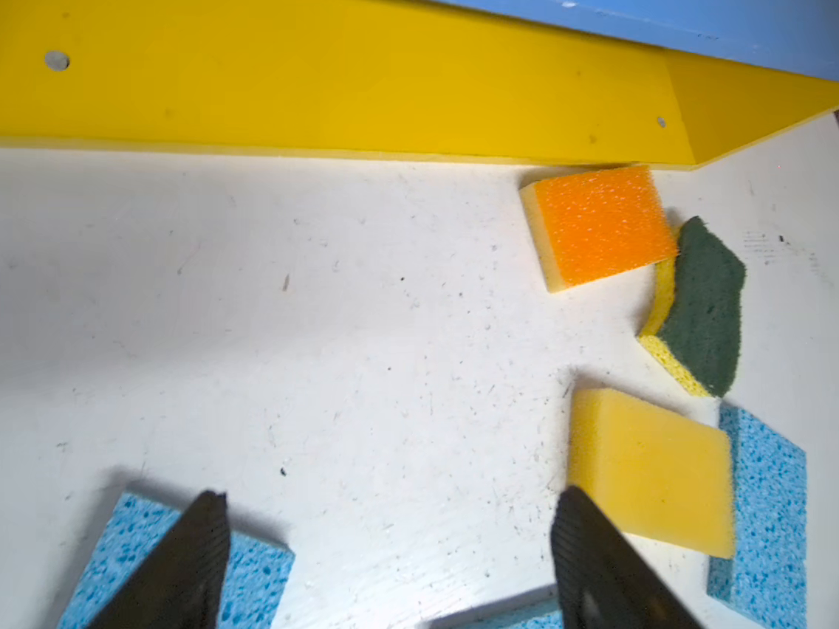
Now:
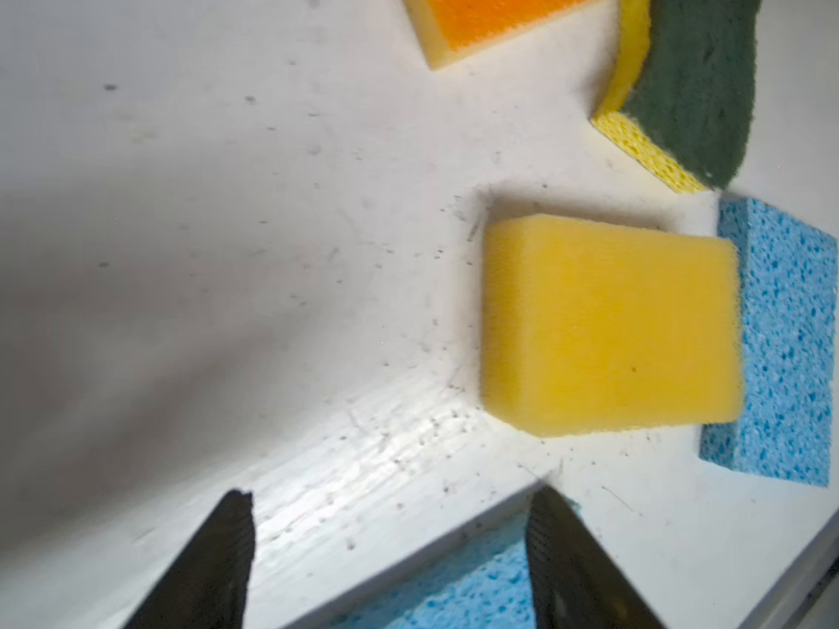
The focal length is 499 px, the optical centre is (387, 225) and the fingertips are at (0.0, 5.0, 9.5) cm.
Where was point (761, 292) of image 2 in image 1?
[749, 476]
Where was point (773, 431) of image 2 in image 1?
[760, 584]
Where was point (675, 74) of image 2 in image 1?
[690, 318]
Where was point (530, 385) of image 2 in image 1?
[599, 494]
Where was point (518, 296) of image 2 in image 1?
[594, 435]
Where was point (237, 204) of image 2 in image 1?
[449, 350]
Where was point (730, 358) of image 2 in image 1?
[725, 512]
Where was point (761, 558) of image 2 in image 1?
out of view
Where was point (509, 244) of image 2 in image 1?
[589, 403]
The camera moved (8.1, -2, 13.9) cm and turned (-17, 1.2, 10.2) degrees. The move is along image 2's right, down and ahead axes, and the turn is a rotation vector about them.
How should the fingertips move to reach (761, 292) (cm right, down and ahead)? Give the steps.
Same point in image 1: (749, 476)
Lens distortion: small, but non-square pixels can throw off triangulation
Depth: about 23.6 cm
Right of the camera: about 17.7 cm
Down from the camera: about 3.0 cm
From the fingertips = (right, down, depth) - fingertips = (17.7, 3.0, 23.6) - (0.0, 5.0, 9.5) = (17.7, -2.0, 14.1) cm
Between the fingers? no
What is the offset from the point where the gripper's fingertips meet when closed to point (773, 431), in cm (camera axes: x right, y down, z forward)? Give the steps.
Same point in image 1: (760, 584)
Lens distortion: small, but non-square pixels can throw off triangulation
Depth: about 23.1 cm
Right of the camera: about 17.9 cm
Down from the camera: about 9.0 cm
From the fingertips = (right, down, depth) - fingertips = (17.9, 9.0, 23.1) - (0.0, 5.0, 9.5) = (17.9, 4.0, 13.6) cm
Between the fingers? no
